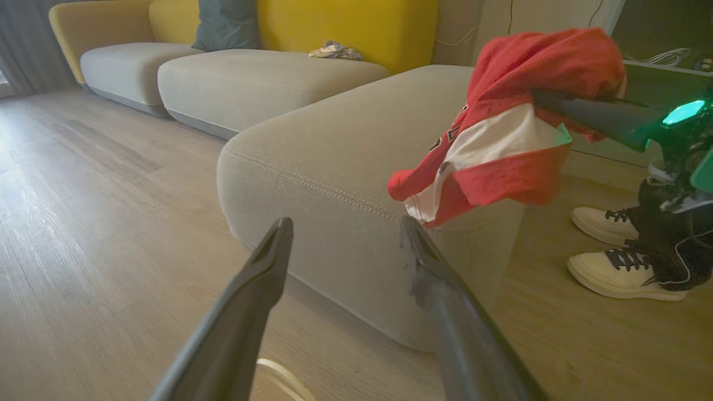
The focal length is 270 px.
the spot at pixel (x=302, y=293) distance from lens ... 650 millimeters.
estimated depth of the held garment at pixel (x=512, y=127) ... 187 millimeters.
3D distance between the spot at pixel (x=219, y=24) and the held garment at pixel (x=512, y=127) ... 1792 millimeters.
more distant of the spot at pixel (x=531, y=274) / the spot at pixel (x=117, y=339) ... The spot at pixel (x=531, y=274).
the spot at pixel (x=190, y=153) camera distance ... 1224 millimeters.
